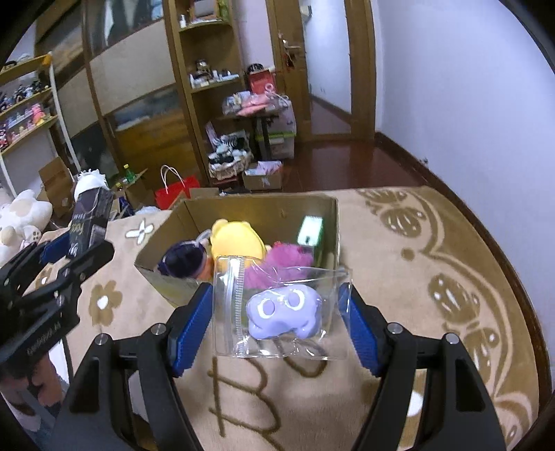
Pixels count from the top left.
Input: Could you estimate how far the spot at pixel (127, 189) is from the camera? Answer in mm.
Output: About 1010 millimeters from the camera.
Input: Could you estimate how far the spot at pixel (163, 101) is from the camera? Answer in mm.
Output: About 1100 millimeters from the camera.
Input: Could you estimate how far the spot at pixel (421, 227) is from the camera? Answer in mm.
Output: About 350 millimeters from the camera.
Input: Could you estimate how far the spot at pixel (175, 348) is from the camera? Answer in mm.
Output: About 63 millimeters from the camera.
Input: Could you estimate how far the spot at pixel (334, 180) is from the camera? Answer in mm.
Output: About 1396 millimeters from the camera.
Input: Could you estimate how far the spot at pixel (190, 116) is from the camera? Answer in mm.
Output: About 1105 millimeters from the camera.
